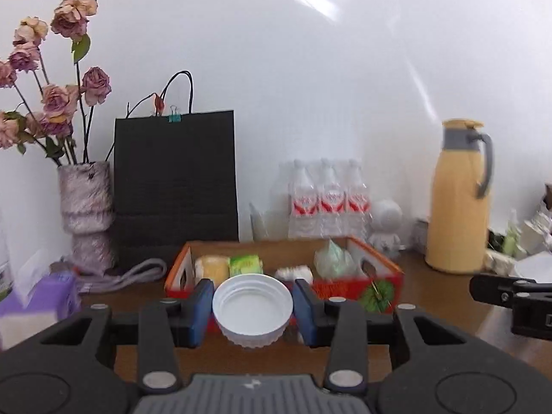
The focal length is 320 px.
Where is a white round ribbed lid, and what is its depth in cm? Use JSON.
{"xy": [253, 307], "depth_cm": 13.4}
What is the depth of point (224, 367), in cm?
32.9
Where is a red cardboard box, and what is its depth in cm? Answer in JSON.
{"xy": [383, 285], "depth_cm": 40.5}
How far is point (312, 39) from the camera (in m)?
0.672
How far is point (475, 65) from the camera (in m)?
0.694
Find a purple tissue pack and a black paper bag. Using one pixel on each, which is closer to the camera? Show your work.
Purple tissue pack: pixel (38, 302), depth ~ 32.0 cm
Black paper bag: pixel (176, 183), depth ~ 60.2 cm
Comparison: 32.0 < 60.2
Answer: purple tissue pack
